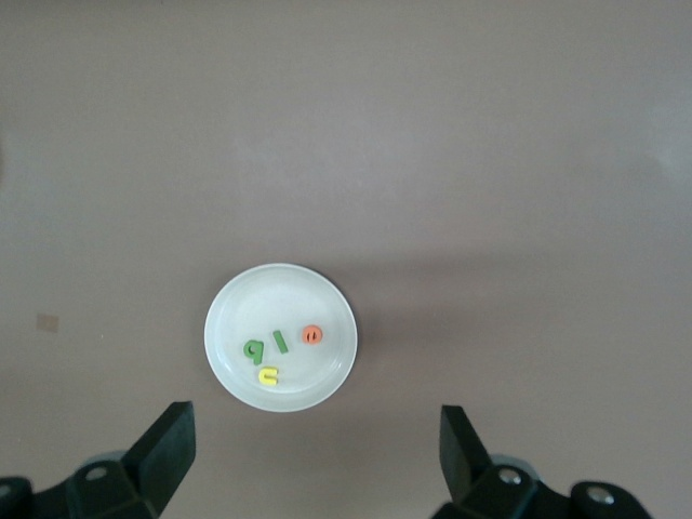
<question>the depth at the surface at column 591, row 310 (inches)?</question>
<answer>Maybe 21.9 inches.</answer>
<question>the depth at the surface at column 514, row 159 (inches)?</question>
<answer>Maybe 21.0 inches.</answer>
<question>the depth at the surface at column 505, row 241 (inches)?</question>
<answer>Maybe 21.5 inches.</answer>
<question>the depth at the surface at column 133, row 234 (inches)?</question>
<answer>Maybe 21.7 inches.</answer>
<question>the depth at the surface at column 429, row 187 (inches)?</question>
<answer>Maybe 21.2 inches.</answer>
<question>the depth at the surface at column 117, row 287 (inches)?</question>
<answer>Maybe 22.0 inches.</answer>
